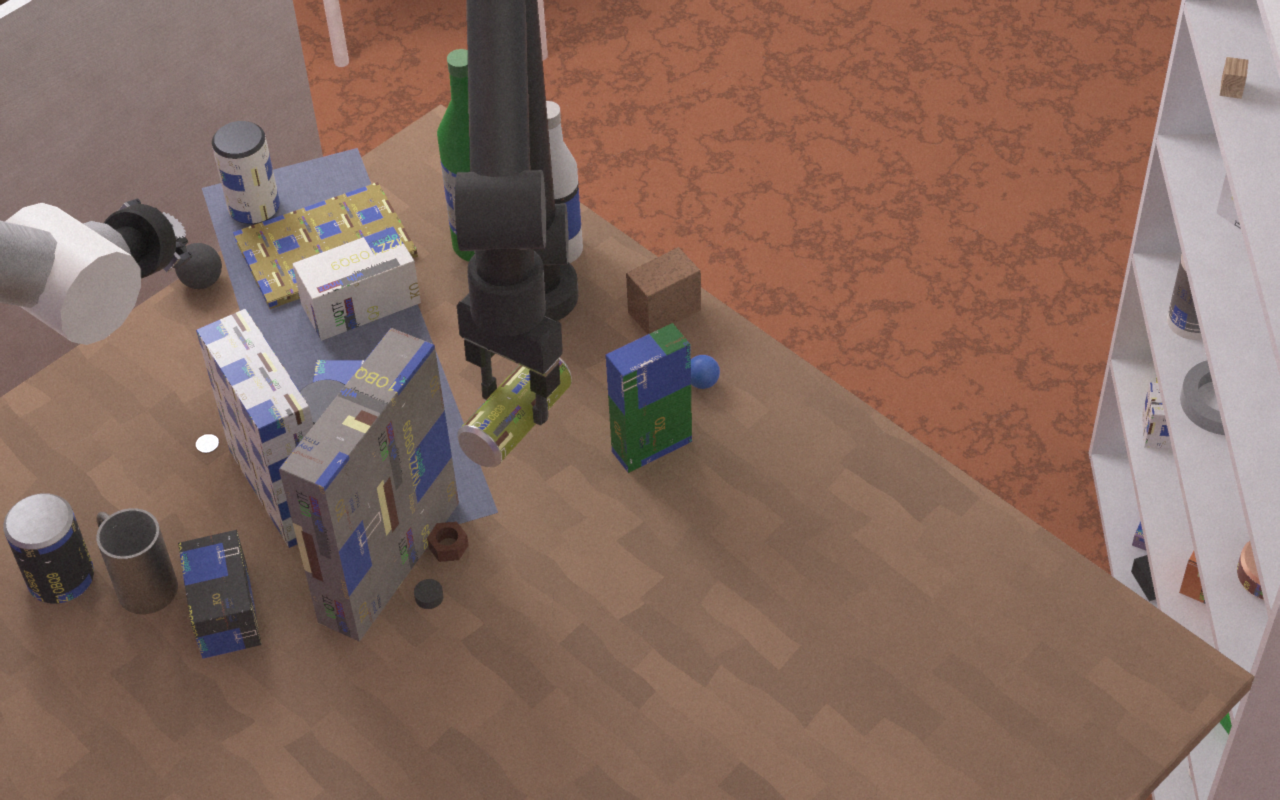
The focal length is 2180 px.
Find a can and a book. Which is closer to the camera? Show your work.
Can: pixel (49, 548), depth ≈ 231.3 cm
Book: pixel (313, 237), depth ≈ 271.9 cm
Compare the depths: 231.3 < 271.9
Answer: can
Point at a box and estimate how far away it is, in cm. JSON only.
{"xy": [256, 408], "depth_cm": 228.4}
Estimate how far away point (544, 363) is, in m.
2.100
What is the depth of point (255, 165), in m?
2.681
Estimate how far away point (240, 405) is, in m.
2.304
